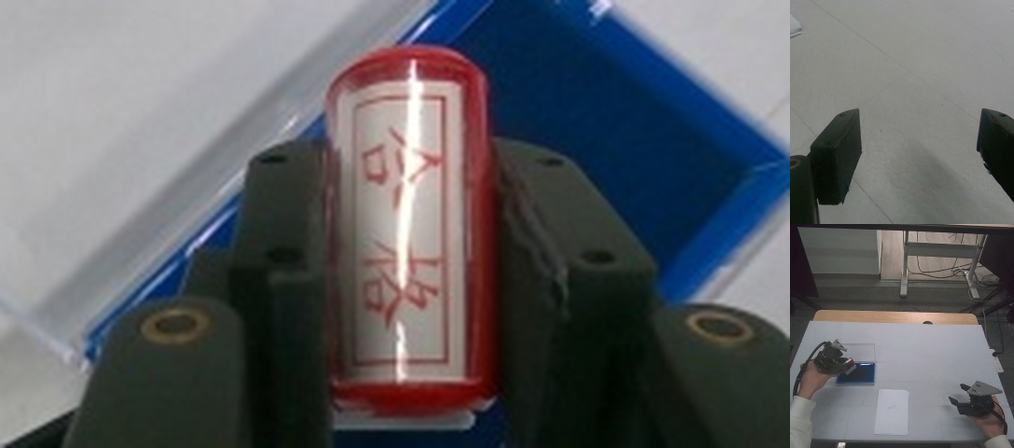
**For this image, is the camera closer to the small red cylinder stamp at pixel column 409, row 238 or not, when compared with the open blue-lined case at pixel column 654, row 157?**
yes

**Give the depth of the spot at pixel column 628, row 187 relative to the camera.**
17.3 centimetres

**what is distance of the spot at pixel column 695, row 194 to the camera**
17.2 centimetres

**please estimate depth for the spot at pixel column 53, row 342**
17.3 centimetres

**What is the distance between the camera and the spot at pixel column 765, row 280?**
18.3 centimetres

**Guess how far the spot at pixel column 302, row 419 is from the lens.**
8.6 centimetres

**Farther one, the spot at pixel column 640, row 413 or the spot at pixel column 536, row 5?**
the spot at pixel column 536, row 5

